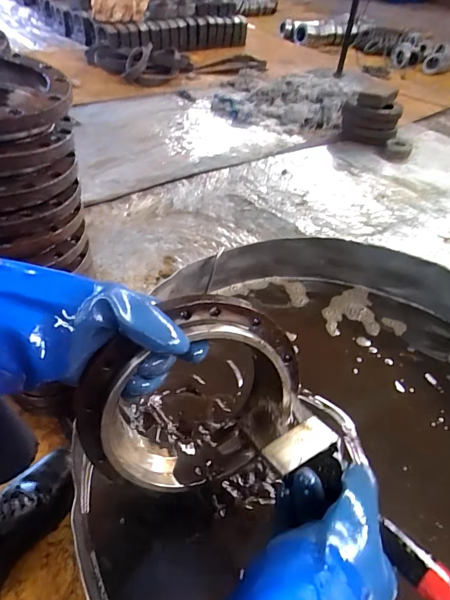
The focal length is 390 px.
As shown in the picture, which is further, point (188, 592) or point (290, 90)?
point (290, 90)

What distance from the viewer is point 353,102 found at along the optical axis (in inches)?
63.59

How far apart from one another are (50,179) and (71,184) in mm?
48

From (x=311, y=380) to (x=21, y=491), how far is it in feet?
1.643

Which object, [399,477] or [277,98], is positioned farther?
[277,98]

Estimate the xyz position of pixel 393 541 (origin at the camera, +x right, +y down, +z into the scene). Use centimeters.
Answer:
(12.5, 17.9, 29.1)

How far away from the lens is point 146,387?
0.301 meters

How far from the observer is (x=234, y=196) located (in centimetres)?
133.1

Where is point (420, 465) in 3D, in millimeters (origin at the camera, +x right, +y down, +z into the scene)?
(225, 190, 450)

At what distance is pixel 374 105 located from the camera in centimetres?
156.9

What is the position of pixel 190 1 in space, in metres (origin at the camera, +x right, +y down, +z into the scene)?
(-0.210, -1.811, 2.380)

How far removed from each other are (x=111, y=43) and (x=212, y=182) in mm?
1700

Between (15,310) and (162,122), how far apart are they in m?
1.645

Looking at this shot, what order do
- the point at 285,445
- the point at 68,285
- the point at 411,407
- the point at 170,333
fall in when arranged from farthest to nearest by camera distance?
the point at 411,407
the point at 285,445
the point at 68,285
the point at 170,333

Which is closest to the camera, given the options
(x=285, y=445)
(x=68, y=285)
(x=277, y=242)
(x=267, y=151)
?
(x=68, y=285)

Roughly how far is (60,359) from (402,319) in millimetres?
497

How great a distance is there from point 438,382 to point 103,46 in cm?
265.2

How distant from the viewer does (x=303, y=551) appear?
0.243m

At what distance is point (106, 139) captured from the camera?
159.4 cm

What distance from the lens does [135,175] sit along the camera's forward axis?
1465mm

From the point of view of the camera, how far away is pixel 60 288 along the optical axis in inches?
12.15

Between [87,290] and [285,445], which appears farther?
[285,445]

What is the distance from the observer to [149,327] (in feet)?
0.917
